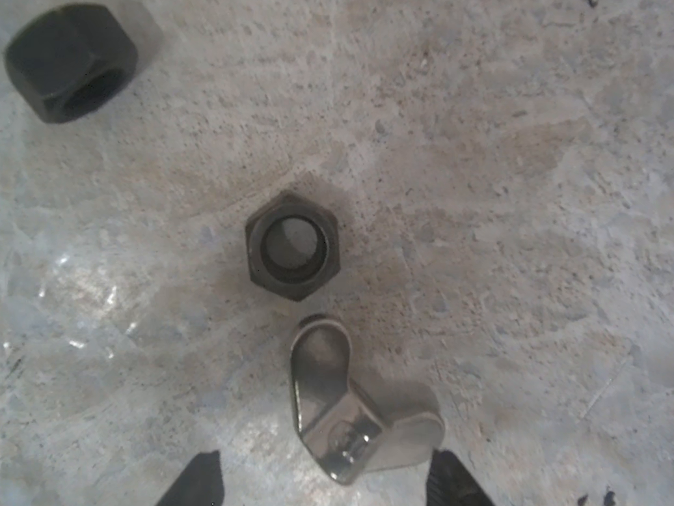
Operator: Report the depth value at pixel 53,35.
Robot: 7.3 centimeters
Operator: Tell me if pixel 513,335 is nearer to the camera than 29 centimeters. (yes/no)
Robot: yes
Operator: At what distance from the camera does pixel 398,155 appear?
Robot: 10.6 centimeters
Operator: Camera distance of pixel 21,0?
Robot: 8.6 centimeters
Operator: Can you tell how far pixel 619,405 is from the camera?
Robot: 13.2 centimeters
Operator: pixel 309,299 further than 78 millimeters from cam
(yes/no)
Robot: yes
